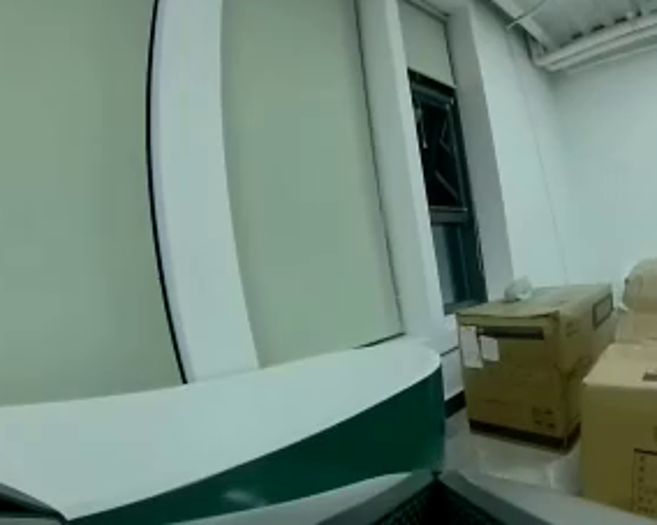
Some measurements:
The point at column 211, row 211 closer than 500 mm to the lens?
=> No
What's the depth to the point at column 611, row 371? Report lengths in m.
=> 0.575 m
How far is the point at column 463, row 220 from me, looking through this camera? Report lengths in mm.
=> 2143 mm
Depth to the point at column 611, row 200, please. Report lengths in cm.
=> 229.1 cm
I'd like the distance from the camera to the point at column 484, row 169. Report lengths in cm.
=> 203.0 cm
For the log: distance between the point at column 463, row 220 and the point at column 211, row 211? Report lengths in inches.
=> 63.1 in
